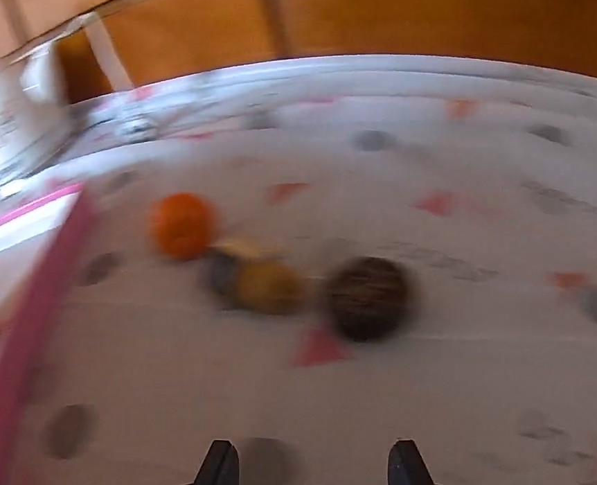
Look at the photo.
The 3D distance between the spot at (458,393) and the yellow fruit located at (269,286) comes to 10 centimeters.
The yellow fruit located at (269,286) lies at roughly 19 centimeters from the camera.
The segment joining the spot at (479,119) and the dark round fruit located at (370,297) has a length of 20 centimeters.
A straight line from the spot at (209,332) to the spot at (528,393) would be 15 centimeters long.
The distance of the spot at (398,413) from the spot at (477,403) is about 3 centimeters.
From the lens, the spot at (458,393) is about 16 centimeters away.
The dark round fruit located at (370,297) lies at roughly 18 centimeters from the camera.
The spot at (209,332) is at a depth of 21 centimeters.
